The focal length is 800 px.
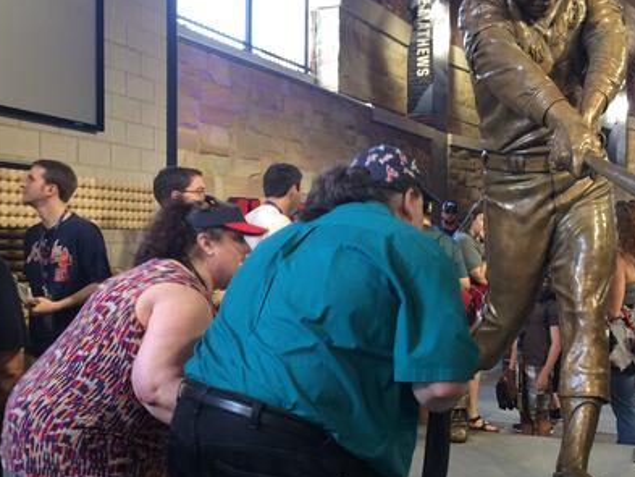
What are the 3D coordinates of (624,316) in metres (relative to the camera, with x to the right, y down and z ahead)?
(1.77, 0.45, 4.56)

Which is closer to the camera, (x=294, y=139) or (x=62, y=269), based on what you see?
(x=62, y=269)

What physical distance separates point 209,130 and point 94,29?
7.36ft

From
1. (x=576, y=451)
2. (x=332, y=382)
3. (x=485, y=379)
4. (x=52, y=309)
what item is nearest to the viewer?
(x=332, y=382)

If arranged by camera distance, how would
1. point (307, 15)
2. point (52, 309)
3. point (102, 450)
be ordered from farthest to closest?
point (307, 15)
point (52, 309)
point (102, 450)

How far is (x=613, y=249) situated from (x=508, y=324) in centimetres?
50

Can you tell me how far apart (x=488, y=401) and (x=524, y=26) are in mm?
4952

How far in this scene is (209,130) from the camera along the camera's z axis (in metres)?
8.26

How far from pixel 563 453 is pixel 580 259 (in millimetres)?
723

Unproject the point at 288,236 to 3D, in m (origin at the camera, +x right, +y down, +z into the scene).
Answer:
(-0.06, 0.00, 1.79)

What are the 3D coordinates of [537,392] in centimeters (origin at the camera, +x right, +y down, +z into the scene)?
(146, 102, 525)

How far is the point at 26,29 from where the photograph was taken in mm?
5493

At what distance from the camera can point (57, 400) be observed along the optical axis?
6.31 ft

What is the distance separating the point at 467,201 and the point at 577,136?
1156 centimetres

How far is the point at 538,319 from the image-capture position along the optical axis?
5178 millimetres

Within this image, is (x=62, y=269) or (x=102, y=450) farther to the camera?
(x=62, y=269)

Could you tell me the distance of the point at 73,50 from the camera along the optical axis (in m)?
5.92

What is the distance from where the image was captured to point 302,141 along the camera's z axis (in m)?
9.93

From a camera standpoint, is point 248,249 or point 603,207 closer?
point 248,249

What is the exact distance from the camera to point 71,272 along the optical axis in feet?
13.7

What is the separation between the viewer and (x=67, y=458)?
1.89 metres

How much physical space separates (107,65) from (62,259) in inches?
103

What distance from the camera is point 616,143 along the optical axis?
19.7 m
